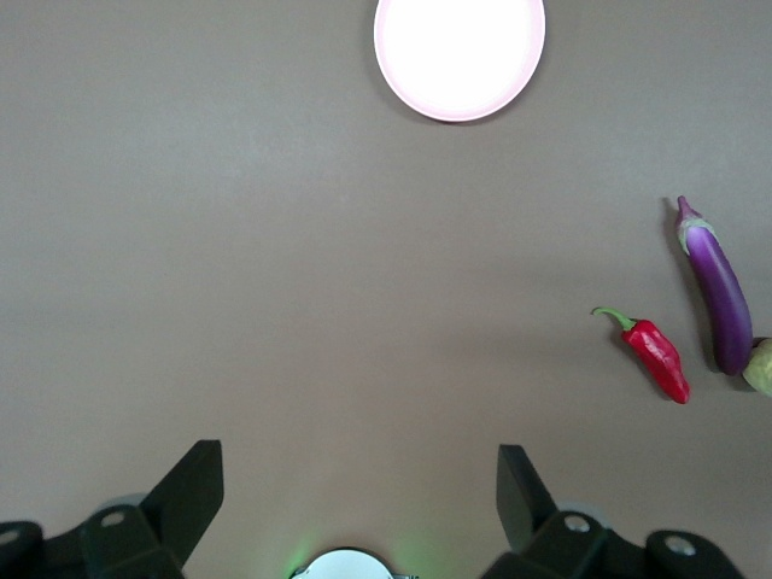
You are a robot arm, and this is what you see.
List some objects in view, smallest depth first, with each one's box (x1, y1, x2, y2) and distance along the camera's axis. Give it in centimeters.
white round object: [374, 0, 545, 122], 55.9 cm
purple eggplant: [677, 195, 753, 375], 59.0 cm
red chili pepper: [592, 308, 690, 404], 60.1 cm

